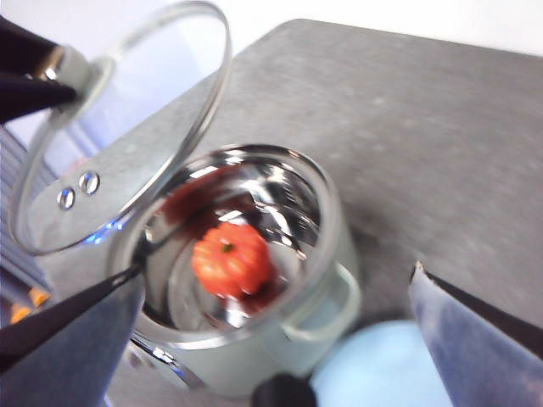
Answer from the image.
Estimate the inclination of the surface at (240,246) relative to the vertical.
About 71 deg.
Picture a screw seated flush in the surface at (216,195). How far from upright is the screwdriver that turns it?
About 72 deg.
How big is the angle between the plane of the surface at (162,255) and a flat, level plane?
About 88 deg.
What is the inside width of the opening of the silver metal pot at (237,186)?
About 0.208 metres.
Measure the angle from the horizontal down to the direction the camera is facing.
About 45 deg.
